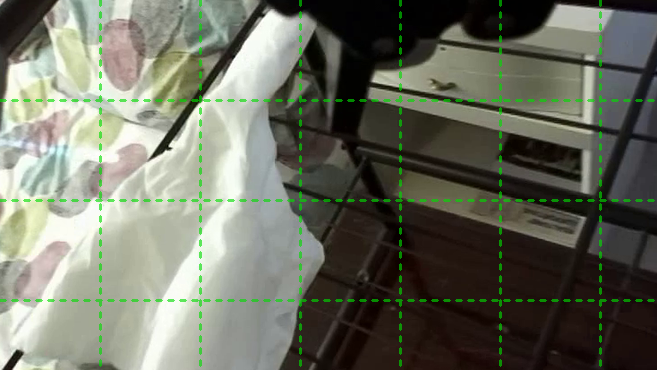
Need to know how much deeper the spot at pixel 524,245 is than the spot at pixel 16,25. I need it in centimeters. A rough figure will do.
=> 30 centimeters
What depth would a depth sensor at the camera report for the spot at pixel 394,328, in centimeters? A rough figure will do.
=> 56 centimeters
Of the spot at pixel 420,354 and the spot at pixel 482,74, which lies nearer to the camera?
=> The spot at pixel 420,354
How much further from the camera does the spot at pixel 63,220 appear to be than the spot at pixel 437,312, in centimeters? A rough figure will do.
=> 78 centimeters
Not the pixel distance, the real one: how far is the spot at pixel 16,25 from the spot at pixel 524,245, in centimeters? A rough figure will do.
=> 43 centimeters
